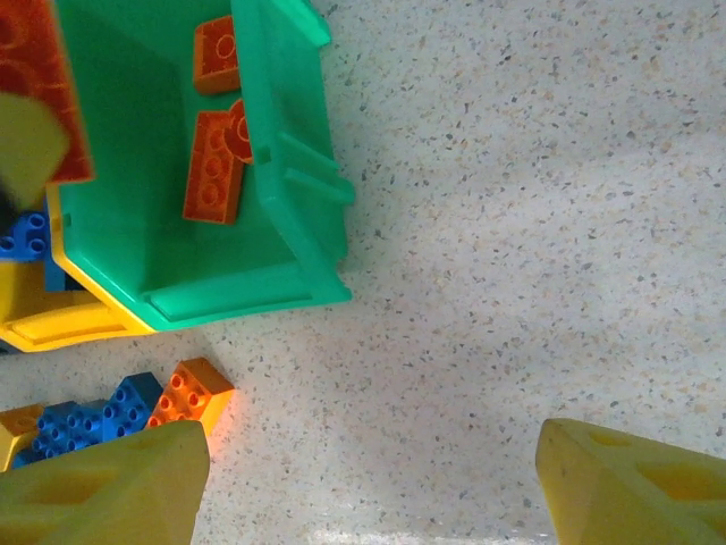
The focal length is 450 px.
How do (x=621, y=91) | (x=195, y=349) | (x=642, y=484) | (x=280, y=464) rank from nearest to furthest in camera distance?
(x=642, y=484), (x=621, y=91), (x=280, y=464), (x=195, y=349)

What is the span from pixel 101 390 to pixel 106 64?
0.704 ft

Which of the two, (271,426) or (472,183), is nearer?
(472,183)

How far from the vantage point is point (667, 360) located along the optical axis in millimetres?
178

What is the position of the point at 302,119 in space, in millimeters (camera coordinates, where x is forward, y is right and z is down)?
(207, -29, -74)

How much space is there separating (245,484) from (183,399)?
0.062m

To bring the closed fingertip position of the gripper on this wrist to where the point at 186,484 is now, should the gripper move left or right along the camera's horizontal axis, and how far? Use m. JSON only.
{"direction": "left", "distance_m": 0.035}

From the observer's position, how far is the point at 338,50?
0.241m

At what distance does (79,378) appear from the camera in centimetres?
32.2

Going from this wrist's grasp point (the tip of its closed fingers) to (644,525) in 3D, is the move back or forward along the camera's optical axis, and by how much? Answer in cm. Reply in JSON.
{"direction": "back", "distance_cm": 3.3}

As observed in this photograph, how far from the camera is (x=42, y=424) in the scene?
30.5 cm

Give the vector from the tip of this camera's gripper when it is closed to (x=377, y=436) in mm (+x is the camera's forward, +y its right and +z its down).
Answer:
(135, 5, 47)

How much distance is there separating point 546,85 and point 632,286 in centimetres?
9.6

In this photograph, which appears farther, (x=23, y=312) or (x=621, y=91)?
(x=23, y=312)

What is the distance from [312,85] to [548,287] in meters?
0.153

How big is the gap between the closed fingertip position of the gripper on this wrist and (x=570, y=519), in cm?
4.0

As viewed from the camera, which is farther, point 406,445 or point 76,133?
point 406,445

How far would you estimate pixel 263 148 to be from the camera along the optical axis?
16.6 cm

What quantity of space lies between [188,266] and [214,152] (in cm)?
6.9

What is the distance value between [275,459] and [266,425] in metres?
0.020

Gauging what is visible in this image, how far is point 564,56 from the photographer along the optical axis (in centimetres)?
19.6

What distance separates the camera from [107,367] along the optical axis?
31.1 cm

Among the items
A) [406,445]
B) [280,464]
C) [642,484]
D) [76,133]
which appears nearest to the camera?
[642,484]

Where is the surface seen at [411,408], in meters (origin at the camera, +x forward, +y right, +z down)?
(0.221, 0.023, 0.065)

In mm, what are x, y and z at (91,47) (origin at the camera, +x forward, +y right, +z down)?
(227, -141, -119)

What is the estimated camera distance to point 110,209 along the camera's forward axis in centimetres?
22.2

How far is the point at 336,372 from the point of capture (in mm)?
238
